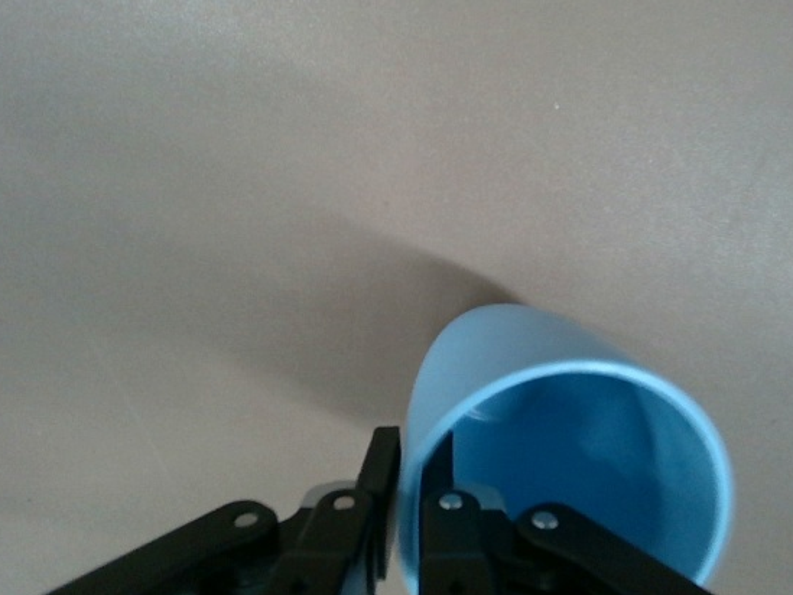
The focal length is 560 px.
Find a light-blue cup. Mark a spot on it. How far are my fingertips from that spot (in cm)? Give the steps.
Where the fingertips would meet: at (411, 483), depth ≈ 16.4 cm
Light-blue cup: at (552, 418), depth ≈ 21.6 cm
Forward = object depth - fingertip depth = 21.6 - 16.4 = 5.2 cm
Right of the fingertips ≈ 5.1 cm
Down from the fingertips ≈ -0.6 cm
Distance = sqrt(forward^2 + right^2 + down^2) = sqrt(5.2^2 + 5.1^2 + (-0.6)^2) = 7.3 cm
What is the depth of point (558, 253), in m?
0.210
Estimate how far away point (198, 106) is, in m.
0.200
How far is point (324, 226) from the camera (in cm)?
20.9
